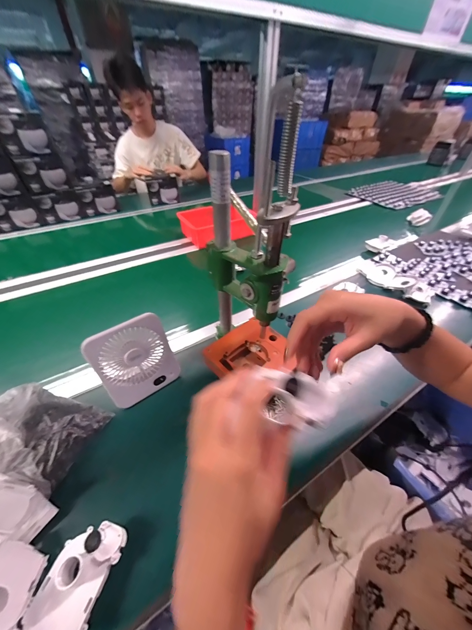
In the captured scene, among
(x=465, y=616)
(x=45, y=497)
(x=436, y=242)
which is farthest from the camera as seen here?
(x=436, y=242)

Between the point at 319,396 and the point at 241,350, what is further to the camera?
the point at 241,350

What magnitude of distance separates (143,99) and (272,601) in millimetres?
1828

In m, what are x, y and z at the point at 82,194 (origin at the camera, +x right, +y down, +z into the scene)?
(-0.723, -0.566, 1.057)

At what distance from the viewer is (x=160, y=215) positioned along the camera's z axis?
1.282 meters

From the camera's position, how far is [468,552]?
212 millimetres

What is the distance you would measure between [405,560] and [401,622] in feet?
0.243

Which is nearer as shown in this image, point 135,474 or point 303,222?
point 135,474

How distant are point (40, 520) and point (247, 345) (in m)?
0.402

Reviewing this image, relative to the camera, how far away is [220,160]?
0.286 m

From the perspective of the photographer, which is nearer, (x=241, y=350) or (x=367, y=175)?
(x=241, y=350)

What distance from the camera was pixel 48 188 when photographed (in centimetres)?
98.0

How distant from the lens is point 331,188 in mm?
1528

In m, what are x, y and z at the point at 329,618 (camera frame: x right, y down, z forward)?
(0.139, 0.453, 0.335)

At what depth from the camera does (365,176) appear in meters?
1.906

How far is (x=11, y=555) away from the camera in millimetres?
277

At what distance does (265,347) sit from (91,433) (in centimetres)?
34.9

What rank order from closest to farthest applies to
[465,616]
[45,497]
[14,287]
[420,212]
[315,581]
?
[465,616], [45,497], [315,581], [14,287], [420,212]

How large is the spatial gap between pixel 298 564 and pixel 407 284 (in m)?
0.703

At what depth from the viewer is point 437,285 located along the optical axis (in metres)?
0.680

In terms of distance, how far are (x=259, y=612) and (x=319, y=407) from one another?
44.5cm

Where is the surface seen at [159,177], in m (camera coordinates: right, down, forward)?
(-0.409, -0.736, 1.201)

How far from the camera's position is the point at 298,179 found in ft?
5.561
